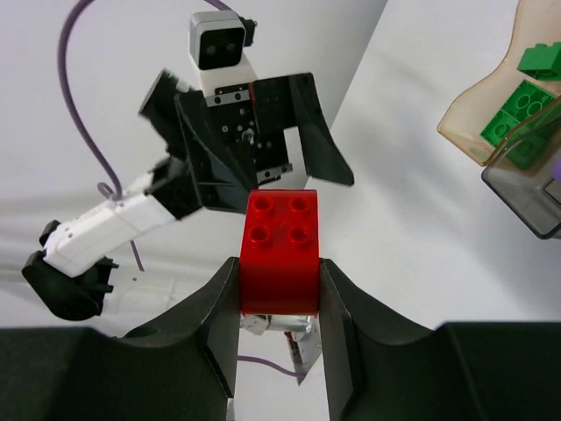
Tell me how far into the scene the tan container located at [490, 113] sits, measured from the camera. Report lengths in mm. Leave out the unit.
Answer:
348
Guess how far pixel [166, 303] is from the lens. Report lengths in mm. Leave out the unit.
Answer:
543
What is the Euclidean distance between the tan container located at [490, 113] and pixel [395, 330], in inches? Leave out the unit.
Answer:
14.1
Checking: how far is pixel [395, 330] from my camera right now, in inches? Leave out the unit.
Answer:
2.8
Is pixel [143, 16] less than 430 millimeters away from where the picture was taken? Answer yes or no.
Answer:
No
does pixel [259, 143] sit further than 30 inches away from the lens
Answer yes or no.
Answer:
No
